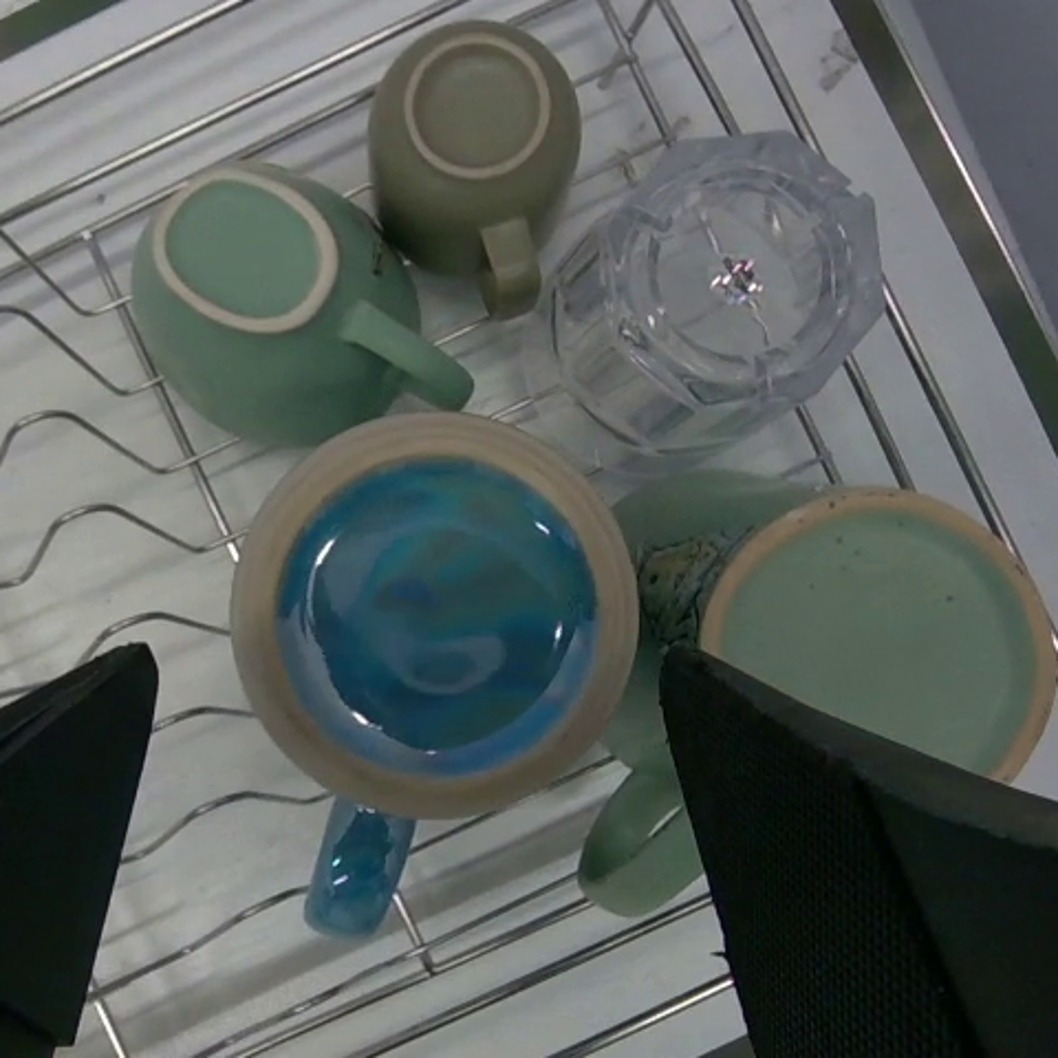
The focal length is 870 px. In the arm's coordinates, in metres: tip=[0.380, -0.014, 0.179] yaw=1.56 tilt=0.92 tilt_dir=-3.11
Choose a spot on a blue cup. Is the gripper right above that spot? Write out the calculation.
Blue cup: pixel (433, 596)
Where the gripper would land: (410, 637)
Error right in the image ≈ 0.005 m
Error up in the image ≈ 0.009 m
Image right, in the arm's axes = (cos(yaw), sin(yaw)) = (cos(1.56), sin(1.56)) = (0.011, 1.000)
Image up, in the arm's axes = (-sin(yaw), cos(yaw)) = (-1.000, 0.011)
Move = error right × image right + error up × image up = 0.005 × (0.011, 1.000) + 0.009 × (-1.000, 0.011) = (-0.009, 0.005) m
New position = tip + move = (0.380, -0.014) + (-0.009, 0.005) = (0.371, -0.009) m
Distance to move = √((-0.009)² + 0.005²) = 0.010 m
Lined up (within 0.02 m)? 0.010 < 0.02, so yes
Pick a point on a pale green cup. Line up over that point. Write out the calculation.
Pale green cup: pixel (873, 605)
Where the gripper would land: (410, 637)
Error right in the image ≈ 0.097 m
Error up in the image ≈ 0.007 m
Image right, in the arm's axes = (cos(yaw), sin(yaw)) = (cos(1.56), sin(1.56)) = (0.011, 1.000)
Image up, in the arm's axes = (-sin(yaw), cos(yaw)) = (-1.000, 0.011)
Move = error right × image right + error up × image up = 0.097 × (0.011, 1.000) + 0.007 × (-1.000, 0.011) = (-0.006, 0.097) m
New position = tip + move = (0.380, -0.014) + (-0.006, 0.097) = (0.374, 0.083) m
Distance to move = √((-0.006)² + 0.097²) = 0.097 m
Already lined up (within 0.02 m)? 0.097 ≥ 0.02, so no
